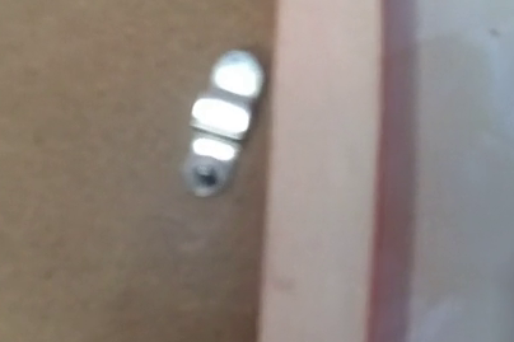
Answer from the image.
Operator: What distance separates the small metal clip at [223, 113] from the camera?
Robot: Roughly 10.6 cm from the viewpoint.
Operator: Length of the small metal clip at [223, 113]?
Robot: Approximately 2.6 cm.
